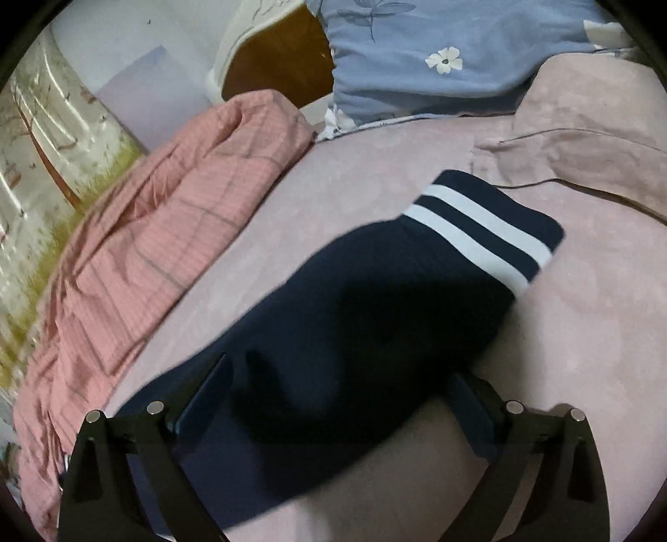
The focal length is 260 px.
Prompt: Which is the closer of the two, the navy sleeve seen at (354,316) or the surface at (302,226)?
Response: the navy sleeve seen at (354,316)

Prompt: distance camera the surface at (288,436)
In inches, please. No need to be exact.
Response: 4 in

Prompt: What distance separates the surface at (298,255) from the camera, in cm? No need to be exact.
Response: 21 cm

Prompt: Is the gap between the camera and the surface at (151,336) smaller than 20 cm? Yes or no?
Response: no

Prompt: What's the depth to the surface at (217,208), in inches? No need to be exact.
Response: 13 in

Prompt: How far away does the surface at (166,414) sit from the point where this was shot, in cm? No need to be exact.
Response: 6 cm

